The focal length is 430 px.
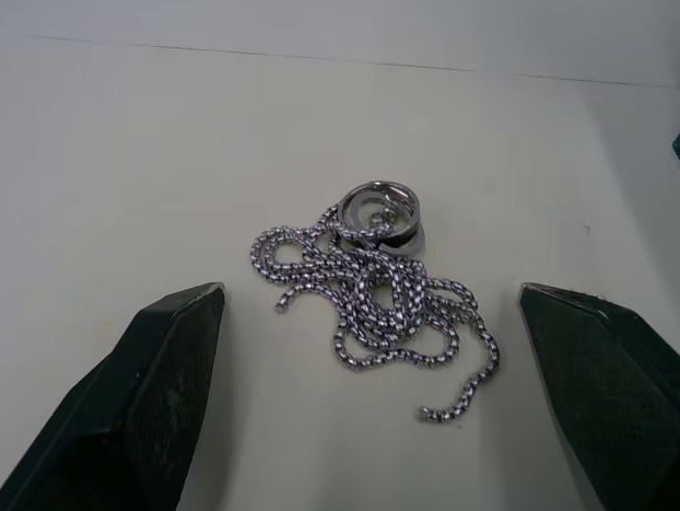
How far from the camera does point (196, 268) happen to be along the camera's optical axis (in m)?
0.113

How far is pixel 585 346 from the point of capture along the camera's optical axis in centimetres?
7.4

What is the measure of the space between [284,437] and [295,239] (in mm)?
50

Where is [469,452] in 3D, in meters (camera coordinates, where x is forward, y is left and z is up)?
(0.086, -0.026, -0.040)

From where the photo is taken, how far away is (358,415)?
0.091 metres

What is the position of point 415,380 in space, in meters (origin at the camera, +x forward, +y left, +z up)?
(0.095, -0.017, -0.027)

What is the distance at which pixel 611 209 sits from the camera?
0.409 feet

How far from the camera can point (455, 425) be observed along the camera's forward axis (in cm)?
8.9

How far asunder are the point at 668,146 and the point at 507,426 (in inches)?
4.62

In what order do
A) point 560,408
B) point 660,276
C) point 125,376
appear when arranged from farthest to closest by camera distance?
point 660,276 > point 560,408 > point 125,376

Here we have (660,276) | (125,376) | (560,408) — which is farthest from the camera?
(660,276)

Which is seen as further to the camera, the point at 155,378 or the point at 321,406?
the point at 321,406

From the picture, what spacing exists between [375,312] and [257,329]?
28 mm

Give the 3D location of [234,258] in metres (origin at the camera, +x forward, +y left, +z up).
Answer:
(0.115, 0.028, -0.001)

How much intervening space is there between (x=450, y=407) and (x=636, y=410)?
37 millimetres

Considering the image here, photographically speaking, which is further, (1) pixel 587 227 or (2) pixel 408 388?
(1) pixel 587 227

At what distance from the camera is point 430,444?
87 mm

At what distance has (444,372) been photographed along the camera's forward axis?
96 mm

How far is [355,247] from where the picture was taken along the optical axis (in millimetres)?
112

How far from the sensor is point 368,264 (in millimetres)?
108

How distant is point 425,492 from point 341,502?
16mm

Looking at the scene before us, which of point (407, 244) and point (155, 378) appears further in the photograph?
point (407, 244)

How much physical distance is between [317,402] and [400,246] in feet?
0.145
